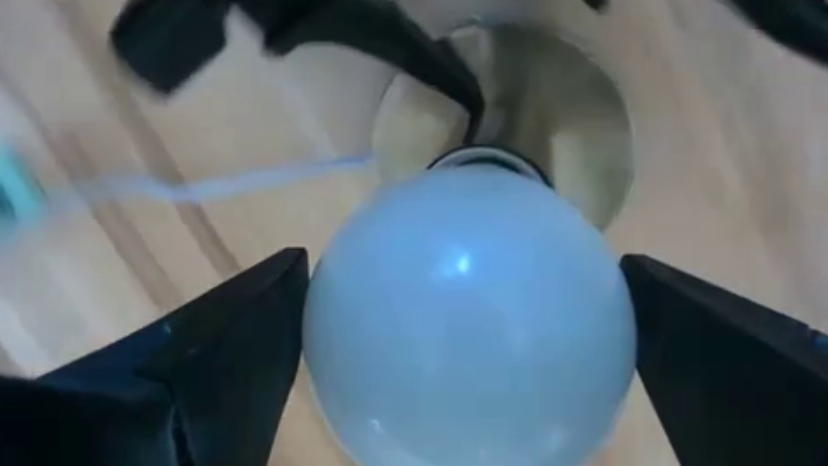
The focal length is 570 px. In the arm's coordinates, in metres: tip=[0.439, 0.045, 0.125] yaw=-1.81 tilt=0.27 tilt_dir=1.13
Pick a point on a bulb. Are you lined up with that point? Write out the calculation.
Bulb: at (472, 331)
Spot straight below the gripper: (450, 279)
Gap right in the picture ≈ 0.007 m
Gap up in the picture ≈ 0.004 m
Picture right, in the arm's axes = (cos(yaw), sin(yaw)) = (cos(-1.81), sin(-1.81)) = (-0.237, -0.972)
Picture up, in the arm's axes = (-sin(yaw), cos(yaw)) = (0.972, -0.237)
Move = gap right · picture right + gap up · picture up = 0.007 · (-0.237, -0.972) + 0.004 · (0.972, -0.237) = (0.002, -0.008) m
Goal = tip + move = (0.439, 0.045) + (0.002, -0.008) = (0.441, 0.037) m
Distance to move = √(0.002² + (-0.008)²) = 0.008 m
Lined up (within 0.02 m)? 0.008 < 0.02, so yes
